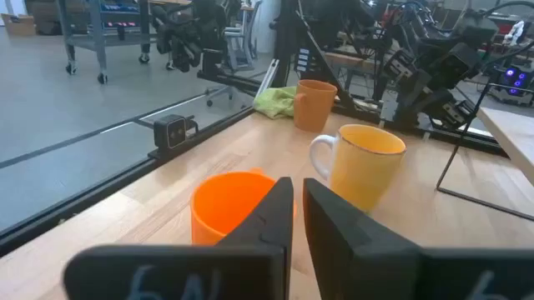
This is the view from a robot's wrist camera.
(1) To move the green cloth at (273, 102) onto the spot where the brown mug at (315, 92) is, which way and how far in camera left/right, up/down and forward/back?
(1) 3.4 inches right, 0.2 inches up, 3.9 inches back
(2) 3.4 inches left, 0.2 inches up, 3.9 inches back
Solution: (1)
(2) Direction in the image for moving the green cloth at (273, 102) to the handle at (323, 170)? Select up or down.
(1) down
(2) up
Solution: (1)
(3) Would you say the handle is closer to the viewer than the green cloth at (273, 102), or farther from the viewer?
(1) farther
(2) closer
Solution: (2)
